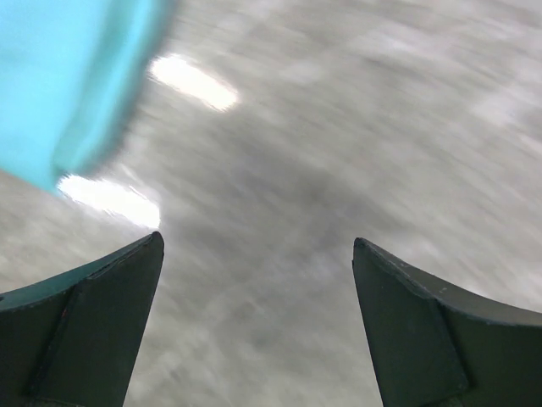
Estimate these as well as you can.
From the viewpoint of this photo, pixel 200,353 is 24 cm away.
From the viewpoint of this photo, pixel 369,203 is 24 cm away.
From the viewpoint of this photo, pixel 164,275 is 23 cm away.
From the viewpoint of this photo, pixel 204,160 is 22 cm away.
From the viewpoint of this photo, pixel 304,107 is 22 cm away.
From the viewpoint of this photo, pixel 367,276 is 13 cm away.
